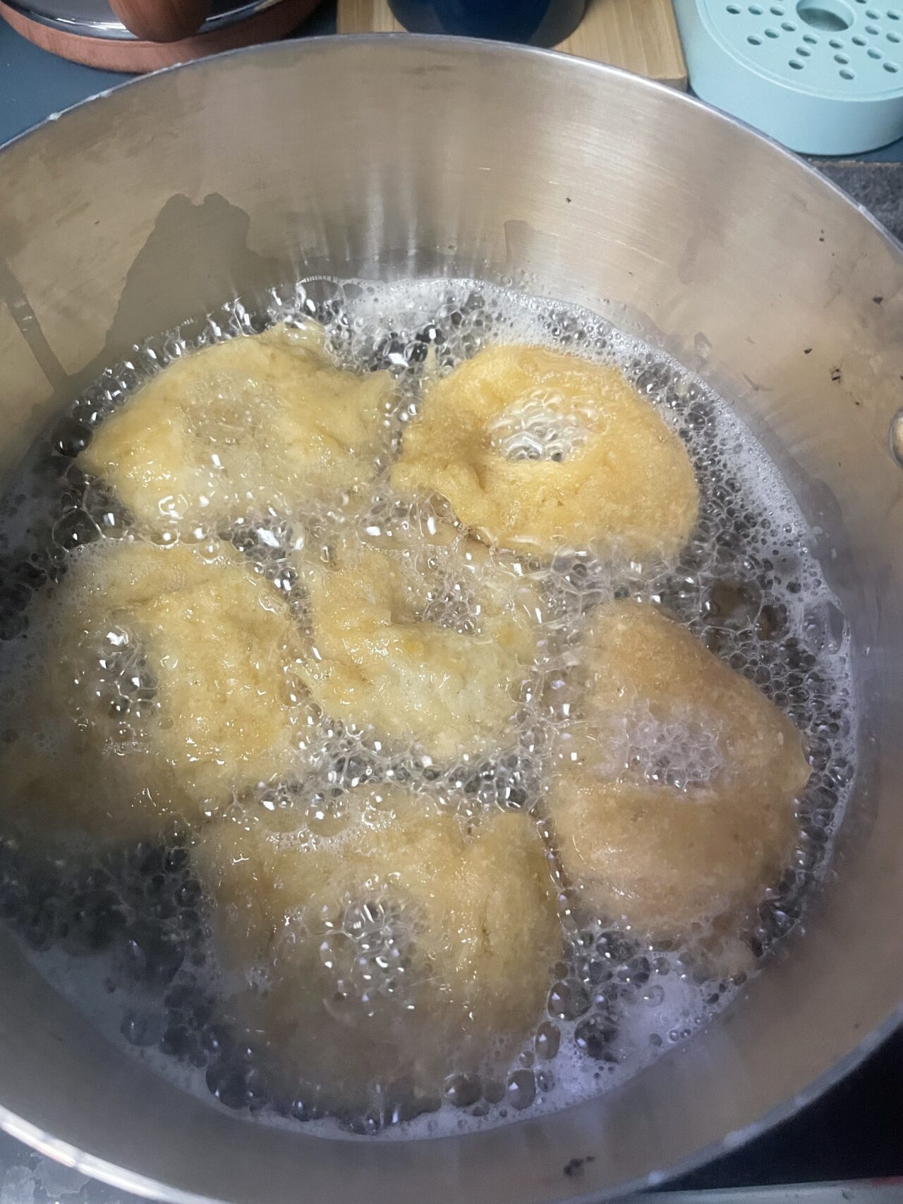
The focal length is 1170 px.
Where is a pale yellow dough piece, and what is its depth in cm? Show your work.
Location: (382, 946)
Endpoints: (219, 953), (559, 936)
Size in the image = √((559 − 219)² + (953 − 936)²) = 340 px
Physical size ≈ 9.0 cm
Distance = focal length × physical size / size in the image = 1170 × 9.0 / 340 = 31.0 cm
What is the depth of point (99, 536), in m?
0.364
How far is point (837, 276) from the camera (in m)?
0.333
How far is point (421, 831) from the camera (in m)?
0.318
